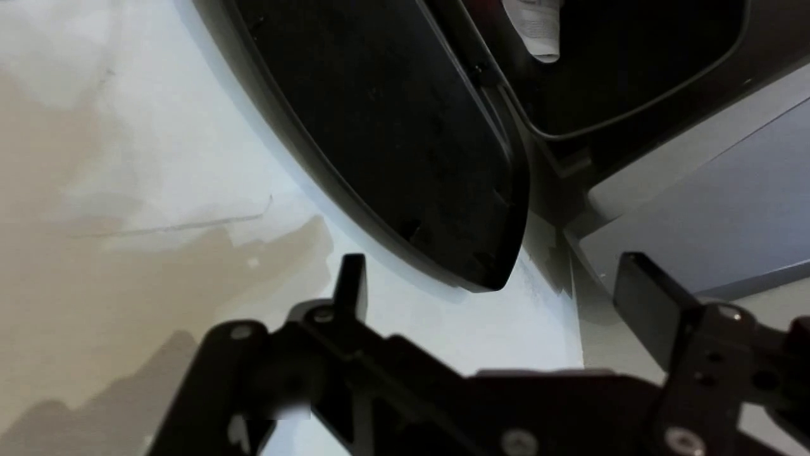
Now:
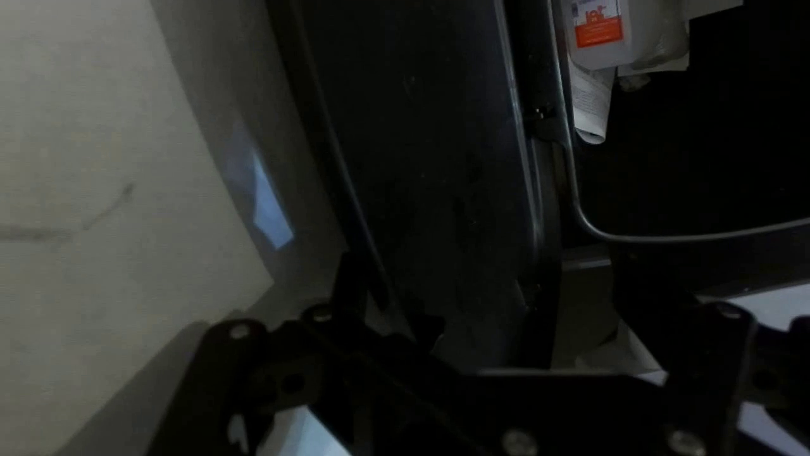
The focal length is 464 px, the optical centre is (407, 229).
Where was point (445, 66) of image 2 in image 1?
[394, 72]
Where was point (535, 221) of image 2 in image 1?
[503, 144]
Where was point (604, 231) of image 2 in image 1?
[558, 134]
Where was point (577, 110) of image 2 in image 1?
[529, 39]
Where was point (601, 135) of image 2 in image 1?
[555, 54]
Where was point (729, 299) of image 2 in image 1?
[648, 154]
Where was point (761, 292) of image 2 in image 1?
[668, 142]
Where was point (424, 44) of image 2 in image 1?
[375, 67]
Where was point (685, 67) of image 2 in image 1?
out of view
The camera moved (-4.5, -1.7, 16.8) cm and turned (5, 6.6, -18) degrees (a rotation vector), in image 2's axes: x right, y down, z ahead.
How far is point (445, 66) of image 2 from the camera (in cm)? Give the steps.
Same point in image 1: (394, 72)
Lens distortion: small
Without the rotation = (394, 72) rotated by (-5, -6.6, 18) degrees = (384, 110)
Disparity in x = 384 - 445 = -61 px
Pixels from centre = 384 - 407 = -23 px
Depth = (focal length * move right - pixels from centre * move ahead) / disparity = (464 * (-4.5) - (-23) * 16.8) / (-61) = (-2088 - (-386.4)) / (-61) = -1701.6 / (-61) = 27.9 cm
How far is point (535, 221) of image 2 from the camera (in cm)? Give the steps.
Same point in image 1: (503, 144)
Lens distortion: small
Without the rotation = (503, 144) rotated by (-5, -6.6, 18) degrees = (463, 210)
Disparity in x = 463 - 535 = -72 px
Pixels from centre = 463 - 407 = 56 px
Depth = (focal length * move right - pixels from centre * move ahead) / disparity = (464 * (-4.5) - 56 * 16.8) / (-72) = (-2088 - 940.8) / (-72) = -3028.8 / (-72) = 42.1 cm
